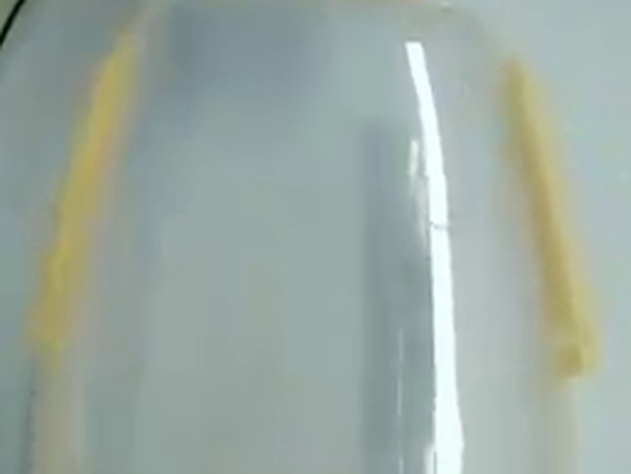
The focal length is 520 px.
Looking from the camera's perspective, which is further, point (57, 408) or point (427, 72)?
point (427, 72)

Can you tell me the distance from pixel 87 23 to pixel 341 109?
0.574 ft

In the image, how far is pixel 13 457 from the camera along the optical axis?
0.165 m

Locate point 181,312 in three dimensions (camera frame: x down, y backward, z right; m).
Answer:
(0.029, -0.203, -0.054)

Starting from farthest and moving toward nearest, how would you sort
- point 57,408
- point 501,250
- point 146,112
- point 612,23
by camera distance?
point 612,23, point 146,112, point 501,250, point 57,408

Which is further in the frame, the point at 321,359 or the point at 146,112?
the point at 146,112

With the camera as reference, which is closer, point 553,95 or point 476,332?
point 476,332

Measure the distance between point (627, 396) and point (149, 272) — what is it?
22.4 cm

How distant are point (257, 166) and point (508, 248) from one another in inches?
4.87

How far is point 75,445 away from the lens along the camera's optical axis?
0.559ft

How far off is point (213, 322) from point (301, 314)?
3.6 cm

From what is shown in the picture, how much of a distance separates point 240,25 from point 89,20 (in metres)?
0.099

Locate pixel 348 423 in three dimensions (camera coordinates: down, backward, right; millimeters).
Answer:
(70, -187, 13)

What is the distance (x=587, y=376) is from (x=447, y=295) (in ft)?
0.251

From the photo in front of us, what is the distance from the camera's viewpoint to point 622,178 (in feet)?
0.889

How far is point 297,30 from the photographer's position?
0.297 metres

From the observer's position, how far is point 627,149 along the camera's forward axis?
0.936ft

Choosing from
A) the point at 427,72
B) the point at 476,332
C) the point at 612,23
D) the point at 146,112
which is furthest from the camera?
the point at 612,23

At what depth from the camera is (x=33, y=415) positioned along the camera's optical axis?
0.175 meters

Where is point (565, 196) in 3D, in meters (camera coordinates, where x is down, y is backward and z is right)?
(-0.027, -0.256, 0.133)

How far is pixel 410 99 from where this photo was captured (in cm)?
27.6

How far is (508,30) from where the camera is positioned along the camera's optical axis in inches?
12.84

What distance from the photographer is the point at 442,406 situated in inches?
7.64
